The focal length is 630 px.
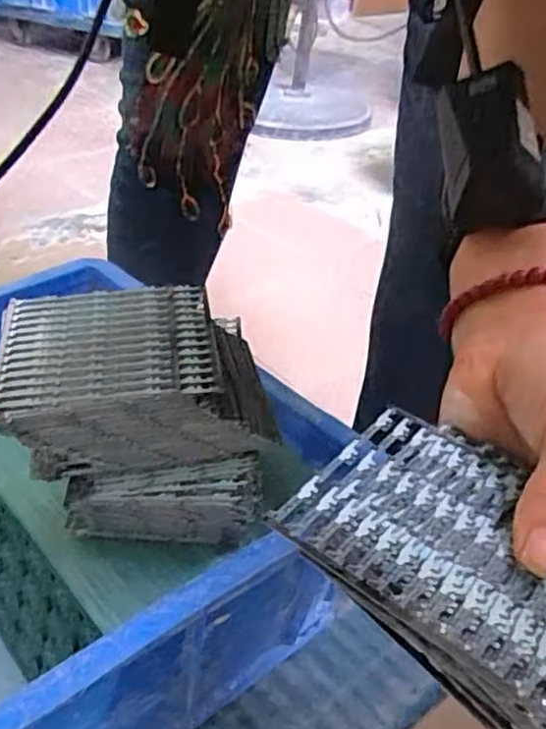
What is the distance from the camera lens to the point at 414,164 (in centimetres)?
46.2

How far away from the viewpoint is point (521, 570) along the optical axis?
0.694 ft

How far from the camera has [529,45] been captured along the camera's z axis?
0.333 meters

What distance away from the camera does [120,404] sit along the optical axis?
28.9 cm

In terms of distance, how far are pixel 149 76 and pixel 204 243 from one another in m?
0.172

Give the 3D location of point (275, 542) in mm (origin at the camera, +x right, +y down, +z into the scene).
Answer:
(1, 97, 333)

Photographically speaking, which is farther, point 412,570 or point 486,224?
point 486,224

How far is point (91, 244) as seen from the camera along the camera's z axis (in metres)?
1.312

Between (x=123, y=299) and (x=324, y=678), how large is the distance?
30.8cm

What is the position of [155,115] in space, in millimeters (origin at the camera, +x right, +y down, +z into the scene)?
(-98, -195, 538)

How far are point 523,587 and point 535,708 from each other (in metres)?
0.043

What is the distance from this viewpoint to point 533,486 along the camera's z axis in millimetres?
222

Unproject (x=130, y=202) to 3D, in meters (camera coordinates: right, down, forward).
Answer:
(-0.141, -0.151, 0.628)

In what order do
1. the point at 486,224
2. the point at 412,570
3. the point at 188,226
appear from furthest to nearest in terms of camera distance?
the point at 188,226 > the point at 486,224 > the point at 412,570

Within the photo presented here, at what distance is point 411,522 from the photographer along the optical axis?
0.219 metres

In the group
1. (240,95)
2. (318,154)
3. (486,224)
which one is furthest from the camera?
(318,154)

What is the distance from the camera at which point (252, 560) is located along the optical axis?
32.2 cm

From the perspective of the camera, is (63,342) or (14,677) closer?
(63,342)

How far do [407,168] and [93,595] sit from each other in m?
0.349

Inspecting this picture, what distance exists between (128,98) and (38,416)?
1.177 ft

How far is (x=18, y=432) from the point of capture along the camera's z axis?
0.917ft

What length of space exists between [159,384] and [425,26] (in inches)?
11.52

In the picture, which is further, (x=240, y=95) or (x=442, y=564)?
(x=240, y=95)
